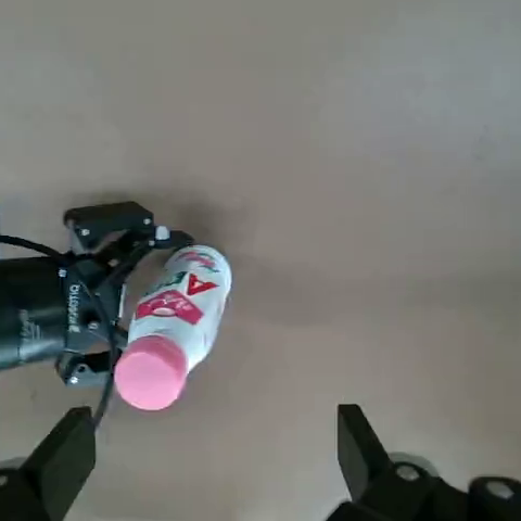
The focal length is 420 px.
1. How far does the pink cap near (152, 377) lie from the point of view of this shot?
approximately 0.237 meters
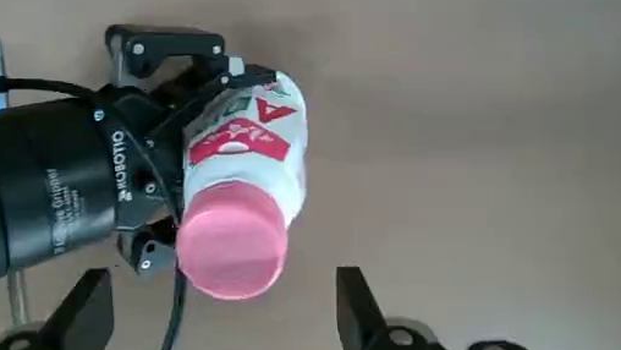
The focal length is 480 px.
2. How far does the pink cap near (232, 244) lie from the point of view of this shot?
approximately 0.168 meters
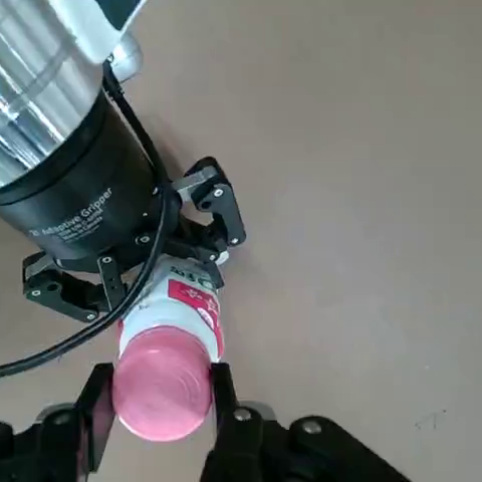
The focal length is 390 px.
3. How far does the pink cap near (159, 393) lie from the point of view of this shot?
approximately 0.146 meters
